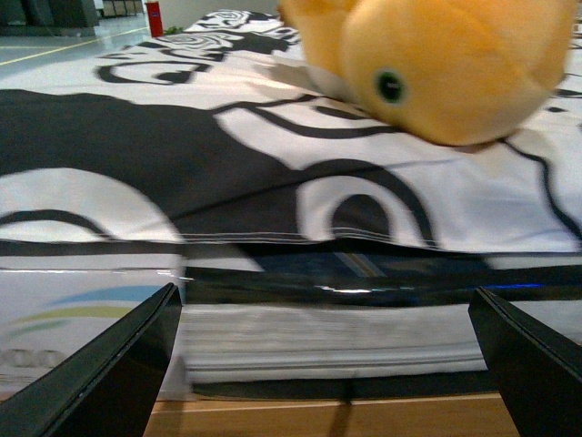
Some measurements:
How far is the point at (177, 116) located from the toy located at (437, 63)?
~12.9 centimeters
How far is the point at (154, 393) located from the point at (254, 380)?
~11.8 centimeters
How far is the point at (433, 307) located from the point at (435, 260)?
~2.3 centimeters
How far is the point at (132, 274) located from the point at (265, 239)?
~6.0 centimeters
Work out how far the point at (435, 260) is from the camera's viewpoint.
~18.6 centimeters
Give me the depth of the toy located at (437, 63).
~15.9 centimeters
